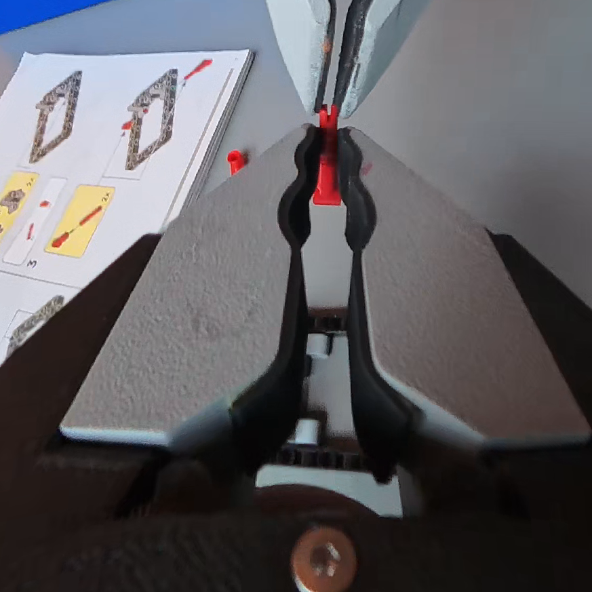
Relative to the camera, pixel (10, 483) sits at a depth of 0.068 m.
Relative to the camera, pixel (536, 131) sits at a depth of 0.215 m.
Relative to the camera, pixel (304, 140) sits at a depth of 0.117 m.
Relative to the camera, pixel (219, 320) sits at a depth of 0.083 m.
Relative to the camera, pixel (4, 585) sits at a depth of 0.057 m.
